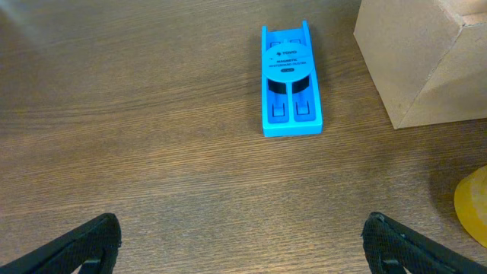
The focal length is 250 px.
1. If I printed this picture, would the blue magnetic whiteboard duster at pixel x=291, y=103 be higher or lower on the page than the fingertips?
higher
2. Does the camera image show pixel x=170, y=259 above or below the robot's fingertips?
below
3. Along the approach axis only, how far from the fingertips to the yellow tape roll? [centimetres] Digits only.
6.3
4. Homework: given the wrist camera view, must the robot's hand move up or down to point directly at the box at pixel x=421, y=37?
up
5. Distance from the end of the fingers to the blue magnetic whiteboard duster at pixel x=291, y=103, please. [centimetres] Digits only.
14.9
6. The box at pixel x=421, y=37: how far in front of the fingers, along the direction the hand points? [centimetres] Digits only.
10.7
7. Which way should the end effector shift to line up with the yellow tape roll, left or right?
right
